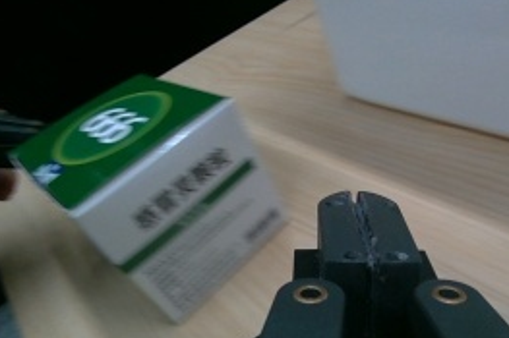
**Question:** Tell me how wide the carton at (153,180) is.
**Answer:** 2.9 inches

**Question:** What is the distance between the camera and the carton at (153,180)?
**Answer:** 6.2 inches

